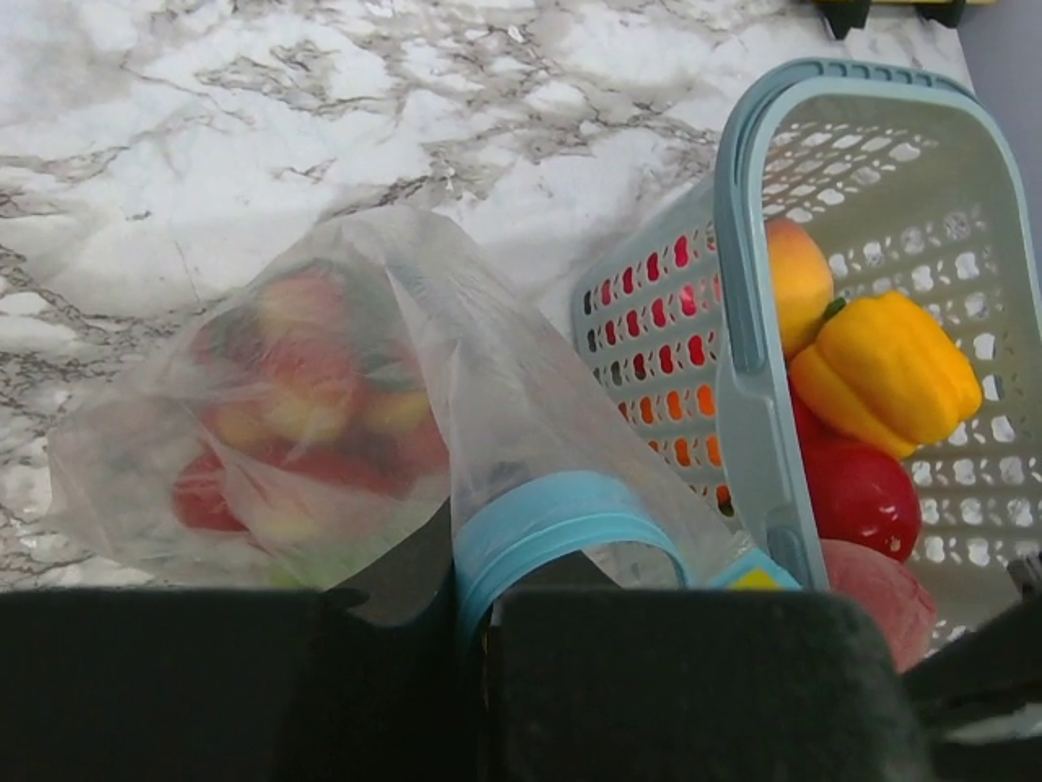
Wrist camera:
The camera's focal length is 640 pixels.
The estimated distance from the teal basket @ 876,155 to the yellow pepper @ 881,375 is 11.3 centimetres.
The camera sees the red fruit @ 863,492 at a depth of 31.3 centimetres.
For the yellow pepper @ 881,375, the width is 8.2 centimetres.
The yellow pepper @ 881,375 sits 32.3 centimetres from the camera.
